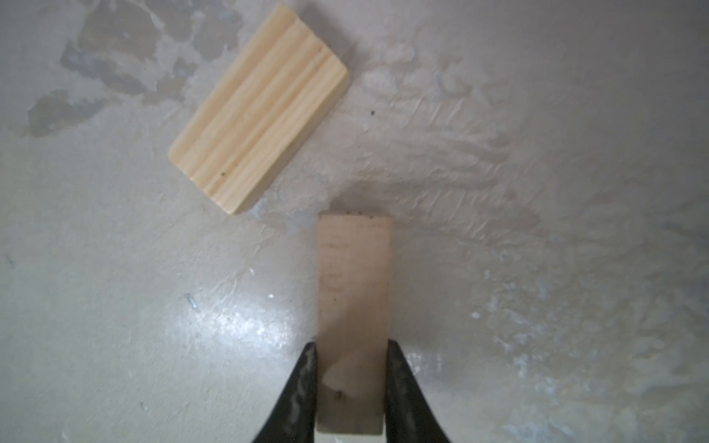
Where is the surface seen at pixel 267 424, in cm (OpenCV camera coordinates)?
(-1.9, 4.5, 5.8)

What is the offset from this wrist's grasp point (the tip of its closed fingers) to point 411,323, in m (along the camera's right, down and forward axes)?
(0.026, -0.010, 0.008)

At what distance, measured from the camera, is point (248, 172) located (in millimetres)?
83

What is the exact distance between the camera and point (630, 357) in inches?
3.98

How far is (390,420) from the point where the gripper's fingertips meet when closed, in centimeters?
2.4

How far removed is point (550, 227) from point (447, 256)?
0.040 metres

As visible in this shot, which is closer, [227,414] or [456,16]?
[456,16]

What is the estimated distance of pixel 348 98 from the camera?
0.093 meters

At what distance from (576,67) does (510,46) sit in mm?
25

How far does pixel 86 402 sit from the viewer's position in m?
0.111

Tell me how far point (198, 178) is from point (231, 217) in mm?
20

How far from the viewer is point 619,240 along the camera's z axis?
96 millimetres

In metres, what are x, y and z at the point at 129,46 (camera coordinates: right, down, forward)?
(-0.083, -0.060, 0.093)

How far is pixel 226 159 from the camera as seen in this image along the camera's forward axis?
0.083m

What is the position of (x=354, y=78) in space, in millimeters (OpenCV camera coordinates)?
(1, -48, 92)

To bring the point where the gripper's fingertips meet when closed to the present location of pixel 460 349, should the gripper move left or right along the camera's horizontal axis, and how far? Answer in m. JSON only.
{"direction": "right", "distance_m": 0.046}

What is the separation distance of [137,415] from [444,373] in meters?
0.136

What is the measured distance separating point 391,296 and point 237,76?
3.61 inches

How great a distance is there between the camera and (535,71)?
0.294 feet

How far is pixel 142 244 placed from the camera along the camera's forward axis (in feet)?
0.334

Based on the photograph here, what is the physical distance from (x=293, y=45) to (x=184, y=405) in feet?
0.468

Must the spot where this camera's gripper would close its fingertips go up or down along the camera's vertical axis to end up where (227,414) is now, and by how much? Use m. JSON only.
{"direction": "down", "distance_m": 0.031}

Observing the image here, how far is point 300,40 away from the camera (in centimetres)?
7.8
